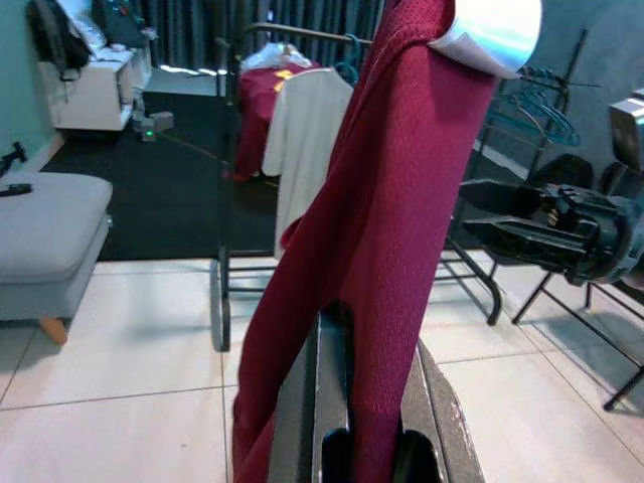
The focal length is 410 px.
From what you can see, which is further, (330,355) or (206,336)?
(206,336)

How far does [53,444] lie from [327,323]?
1170mm

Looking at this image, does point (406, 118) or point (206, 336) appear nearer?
point (406, 118)

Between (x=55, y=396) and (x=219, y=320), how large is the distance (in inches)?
19.17

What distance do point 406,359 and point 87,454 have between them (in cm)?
114.0

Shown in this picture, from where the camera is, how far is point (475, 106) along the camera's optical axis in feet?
0.27

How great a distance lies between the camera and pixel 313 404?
6.5cm

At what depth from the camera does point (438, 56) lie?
0.08m

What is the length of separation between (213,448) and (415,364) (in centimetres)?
108.1

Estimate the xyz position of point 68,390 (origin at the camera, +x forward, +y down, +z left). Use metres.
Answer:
(1.061, 0.393, 0.668)

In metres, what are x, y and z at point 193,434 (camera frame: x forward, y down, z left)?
(1.016, 0.484, 0.327)

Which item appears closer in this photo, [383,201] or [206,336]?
[383,201]

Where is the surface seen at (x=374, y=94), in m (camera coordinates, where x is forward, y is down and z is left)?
(0.089, -0.032, -0.011)

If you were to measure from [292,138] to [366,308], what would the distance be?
3.960 feet

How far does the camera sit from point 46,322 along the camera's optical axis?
43.24 inches

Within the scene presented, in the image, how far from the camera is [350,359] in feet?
0.23

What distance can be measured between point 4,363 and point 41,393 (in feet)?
0.53

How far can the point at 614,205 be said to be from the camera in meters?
0.30

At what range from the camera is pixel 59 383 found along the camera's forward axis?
1.07 metres

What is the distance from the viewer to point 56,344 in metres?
1.17

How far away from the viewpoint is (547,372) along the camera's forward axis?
4.540 ft
